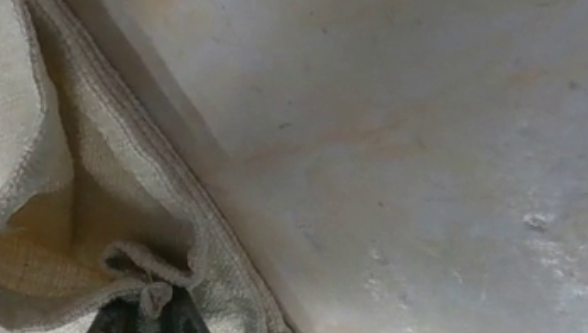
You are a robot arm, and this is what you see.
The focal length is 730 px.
How far does the point at column 269, row 147 lie from the point of view of this shot? Reply in plain English.

Measured from the camera, the point at column 269, row 147 is 5 inches away.

The point at column 338, row 215 is how far from the camera? Reply in plain English.

Along the camera's viewing axis, the point at column 338, row 215 is 5 inches out.

Tell me the distance from the camera to the point at column 230, row 66. Reply in plain English.

Seen from the camera, the point at column 230, row 66 lies at a depth of 4 inches.

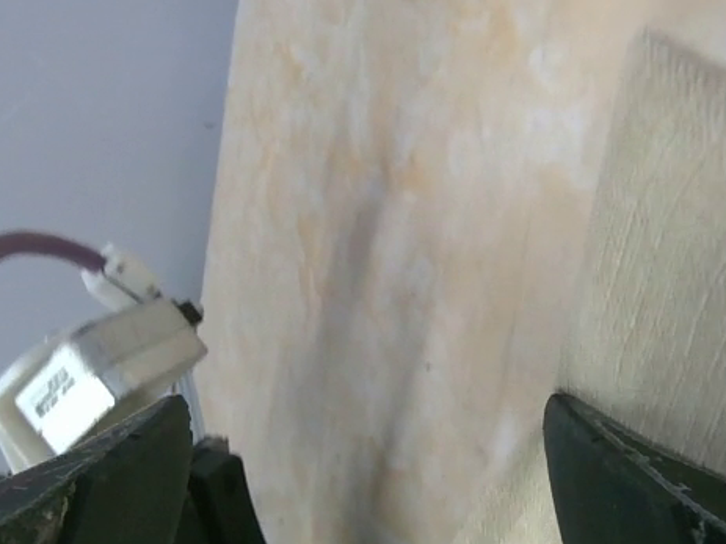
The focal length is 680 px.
How far does the point at column 679, row 319 lie from the point of view of this shot? Reply in plain English.

Measured from the camera, the point at column 679, row 319 is 5 inches away.

The point at column 461, row 239 is how far from the camera? Reply in plain English.

Along the camera's viewing axis, the point at column 461, row 239 is 8 inches out.

Tell me the distance from the camera to the point at column 582, row 286. Reply in plain English.

Seen from the camera, the point at column 582, row 286 lies at a depth of 6 inches.

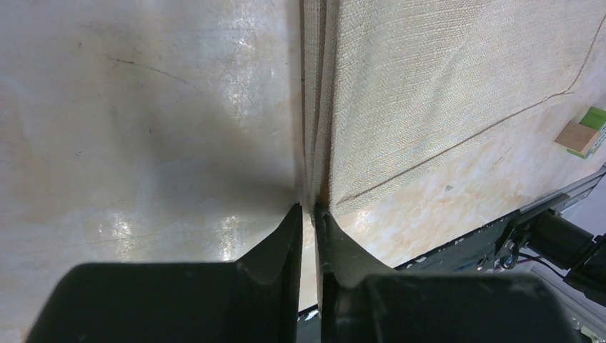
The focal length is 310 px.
How far does the point at column 132, row 194 lie from the point of view of this shot? Reply in plain English.

Measured from the camera, the point at column 132, row 194 is 4 inches away.

The point at column 391, row 90 is how far from the camera? Reply in plain English.

Along the camera's viewing axis, the point at column 391, row 90 is 6 inches out.

Tell me the distance from the camera to the point at column 539, row 229. Reply in plain English.

Seen from the camera, the point at column 539, row 229 lies at a depth of 17 inches.

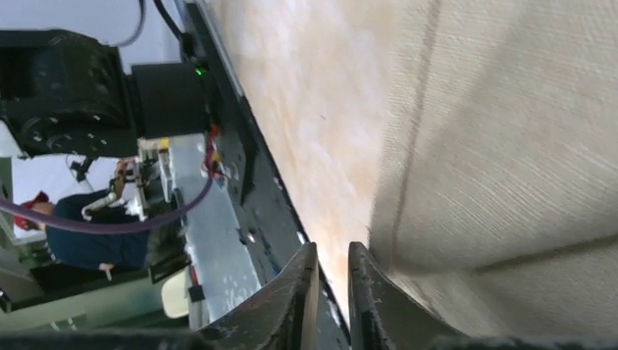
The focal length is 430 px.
How far does the point at column 351, row 168 lie from the point of view of this shot? Reply in plain English.

Measured from the camera, the point at column 351, row 168 is 7 inches away.

The point at column 412, row 152 is how far from the camera? Reply in plain English.

Along the camera's viewing axis, the point at column 412, row 152 is 5 inches out.

Tell me the distance from the camera to the point at column 255, row 20. Reply in plain English.

Seen from the camera, the point at column 255, row 20 lies at a depth of 11 inches.

